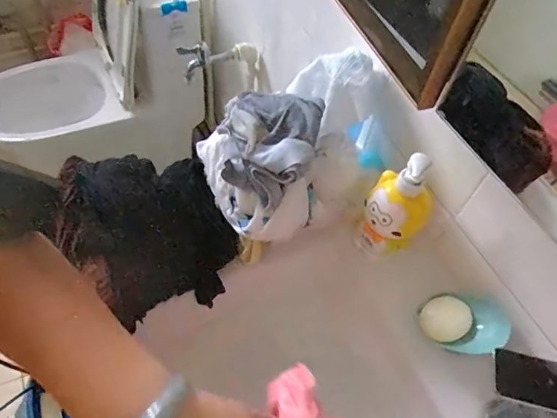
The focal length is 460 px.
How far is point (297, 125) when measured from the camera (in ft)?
1.806

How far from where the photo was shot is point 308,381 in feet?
1.667

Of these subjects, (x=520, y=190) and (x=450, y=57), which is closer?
(x=450, y=57)

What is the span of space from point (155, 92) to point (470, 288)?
101.2cm

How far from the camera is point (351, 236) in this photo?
2.168ft

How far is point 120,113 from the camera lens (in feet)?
4.332

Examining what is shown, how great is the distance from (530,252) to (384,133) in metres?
0.287

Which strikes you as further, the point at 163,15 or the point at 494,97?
the point at 163,15

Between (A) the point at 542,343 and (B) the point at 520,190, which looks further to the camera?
(B) the point at 520,190

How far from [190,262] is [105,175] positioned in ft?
0.572

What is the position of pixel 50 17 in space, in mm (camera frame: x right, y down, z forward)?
(-882, -739, 1723)

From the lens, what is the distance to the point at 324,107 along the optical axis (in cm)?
62.8

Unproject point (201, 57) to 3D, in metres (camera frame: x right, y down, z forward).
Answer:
(-0.168, -0.328, 0.985)

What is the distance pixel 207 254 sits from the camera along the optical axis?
672mm

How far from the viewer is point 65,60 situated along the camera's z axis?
1.341m

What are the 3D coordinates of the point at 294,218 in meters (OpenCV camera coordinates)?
(0.020, 0.012, 0.583)

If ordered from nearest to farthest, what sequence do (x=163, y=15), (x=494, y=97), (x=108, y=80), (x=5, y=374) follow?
1. (x=5, y=374)
2. (x=494, y=97)
3. (x=163, y=15)
4. (x=108, y=80)

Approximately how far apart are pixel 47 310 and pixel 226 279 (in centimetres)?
38.0

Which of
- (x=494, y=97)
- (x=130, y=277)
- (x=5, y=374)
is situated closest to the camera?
(x=5, y=374)

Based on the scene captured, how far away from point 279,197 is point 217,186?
10.5 centimetres

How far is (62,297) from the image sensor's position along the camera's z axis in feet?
0.939

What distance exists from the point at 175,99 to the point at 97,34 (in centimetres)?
33.3

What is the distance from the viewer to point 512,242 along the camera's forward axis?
0.562m
